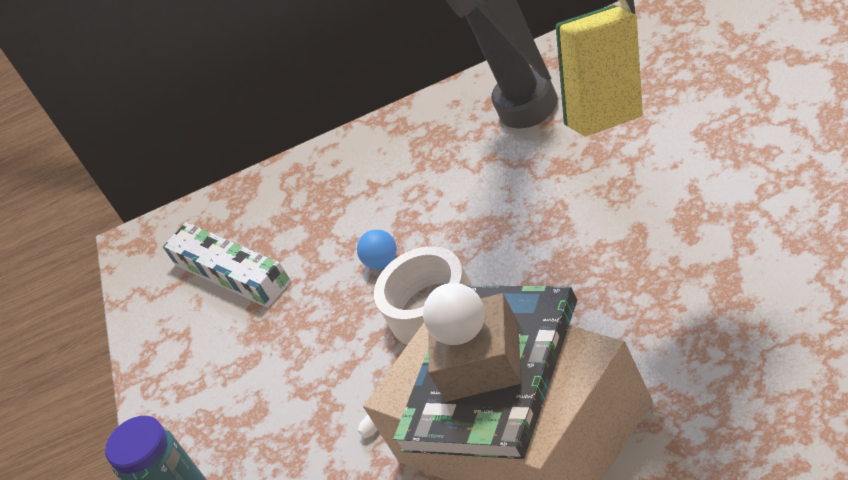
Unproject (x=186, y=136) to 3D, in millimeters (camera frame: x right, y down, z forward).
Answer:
(-309, -134, 2471)

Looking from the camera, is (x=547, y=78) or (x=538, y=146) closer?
(x=547, y=78)

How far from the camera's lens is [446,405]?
177.8 centimetres

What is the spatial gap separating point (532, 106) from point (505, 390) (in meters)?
0.49

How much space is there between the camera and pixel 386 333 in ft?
6.69

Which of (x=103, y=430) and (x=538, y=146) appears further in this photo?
(x=103, y=430)

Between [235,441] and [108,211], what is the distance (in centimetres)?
171.2

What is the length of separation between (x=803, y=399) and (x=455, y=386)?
326 mm

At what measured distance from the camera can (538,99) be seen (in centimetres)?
215.2

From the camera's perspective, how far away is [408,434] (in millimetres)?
1772

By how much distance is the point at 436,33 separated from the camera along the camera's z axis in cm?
244.7

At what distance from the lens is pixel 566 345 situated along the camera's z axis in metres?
1.80

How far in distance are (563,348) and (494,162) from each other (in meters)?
0.41

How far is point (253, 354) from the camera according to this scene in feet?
6.87

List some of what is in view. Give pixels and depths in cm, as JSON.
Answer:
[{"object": "sponge", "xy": [599, 70], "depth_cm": 175.0}]

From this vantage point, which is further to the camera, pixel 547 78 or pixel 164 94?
pixel 164 94

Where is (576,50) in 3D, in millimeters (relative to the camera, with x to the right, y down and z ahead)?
(139, -172, 1731)

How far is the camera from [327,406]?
2.00m
